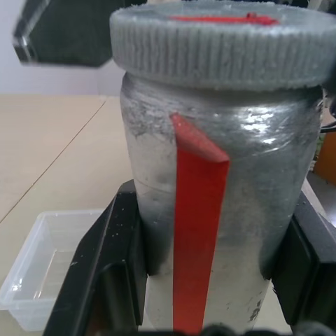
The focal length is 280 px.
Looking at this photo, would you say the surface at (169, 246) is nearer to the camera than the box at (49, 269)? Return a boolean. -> True
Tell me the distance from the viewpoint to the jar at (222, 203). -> About 2.2 in
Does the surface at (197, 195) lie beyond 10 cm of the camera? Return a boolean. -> False
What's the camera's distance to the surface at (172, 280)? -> About 3.0 in
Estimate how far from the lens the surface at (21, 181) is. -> About 15.6 in
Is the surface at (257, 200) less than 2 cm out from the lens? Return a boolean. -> False
